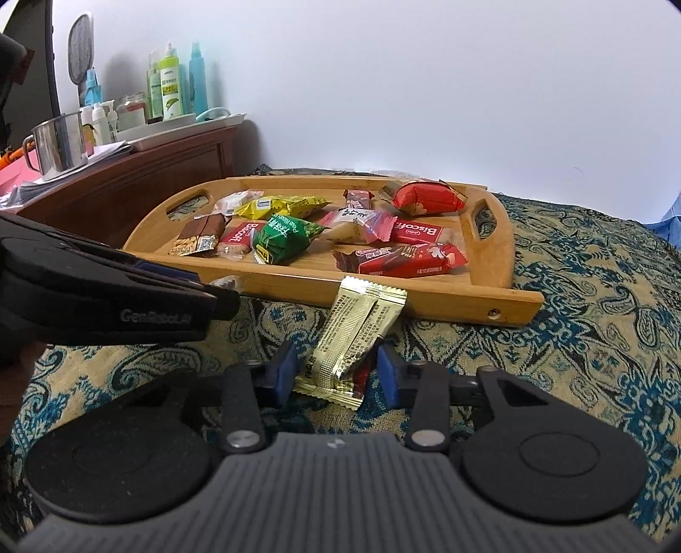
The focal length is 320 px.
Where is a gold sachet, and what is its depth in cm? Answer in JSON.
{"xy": [365, 309], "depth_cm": 15.3}
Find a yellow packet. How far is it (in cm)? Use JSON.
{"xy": [294, 206], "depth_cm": 30.6}
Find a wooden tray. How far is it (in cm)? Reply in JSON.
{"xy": [479, 294], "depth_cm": 17.2}
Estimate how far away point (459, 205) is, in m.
0.311
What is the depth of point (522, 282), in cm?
22.6
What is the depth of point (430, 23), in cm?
41.8
